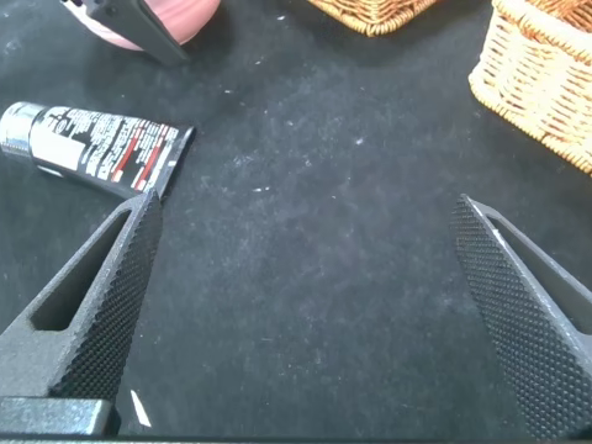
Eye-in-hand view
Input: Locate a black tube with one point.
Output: (94, 142)
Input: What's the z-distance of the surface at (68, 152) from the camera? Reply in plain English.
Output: It's roughly 274 millimetres from the lens.
